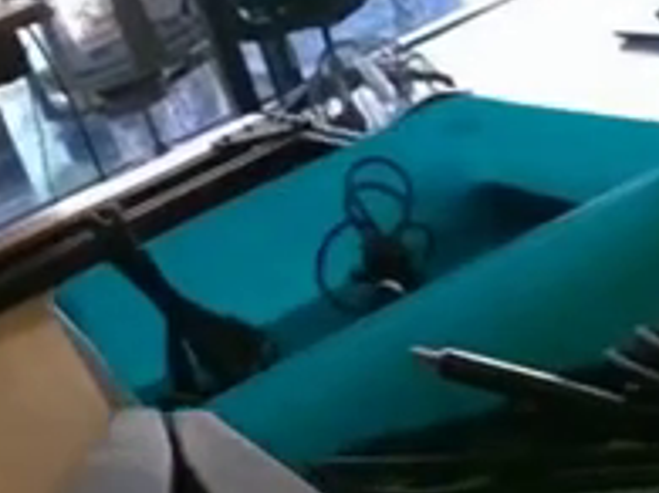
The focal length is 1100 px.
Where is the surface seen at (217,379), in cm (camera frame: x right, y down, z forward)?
(-5.3, 6.3, 52.1)

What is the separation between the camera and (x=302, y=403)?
0.398 metres

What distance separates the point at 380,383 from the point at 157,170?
0.517m

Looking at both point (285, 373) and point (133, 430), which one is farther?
point (285, 373)

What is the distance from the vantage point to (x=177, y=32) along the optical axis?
341.7 cm

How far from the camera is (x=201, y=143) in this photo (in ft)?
2.967

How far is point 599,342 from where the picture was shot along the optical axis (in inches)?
17.86

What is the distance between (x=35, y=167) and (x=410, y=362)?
315.4cm

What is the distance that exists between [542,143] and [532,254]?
6.10 inches

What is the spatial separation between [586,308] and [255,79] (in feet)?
8.990

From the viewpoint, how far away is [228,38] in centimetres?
293.6

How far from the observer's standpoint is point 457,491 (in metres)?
0.367

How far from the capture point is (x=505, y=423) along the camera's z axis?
1.333ft

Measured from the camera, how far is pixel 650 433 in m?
0.376

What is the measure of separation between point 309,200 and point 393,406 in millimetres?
202

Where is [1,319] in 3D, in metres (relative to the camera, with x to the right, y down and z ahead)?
(-0.223, 0.050, 0.726)

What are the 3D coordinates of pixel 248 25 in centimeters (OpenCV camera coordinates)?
(-22.3, -59.3, 297.3)

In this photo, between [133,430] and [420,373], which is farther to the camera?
[420,373]

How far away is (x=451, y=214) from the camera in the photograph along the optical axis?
63.0 cm

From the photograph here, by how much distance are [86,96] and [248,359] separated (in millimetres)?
3055
